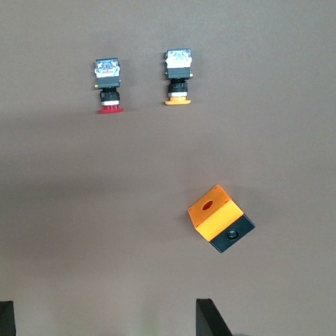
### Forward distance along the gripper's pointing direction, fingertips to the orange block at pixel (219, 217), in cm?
31.4

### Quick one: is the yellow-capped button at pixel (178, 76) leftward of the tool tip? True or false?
false

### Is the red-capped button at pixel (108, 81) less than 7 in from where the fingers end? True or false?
false

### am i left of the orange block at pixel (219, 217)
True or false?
true

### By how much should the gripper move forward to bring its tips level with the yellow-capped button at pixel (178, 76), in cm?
31.2

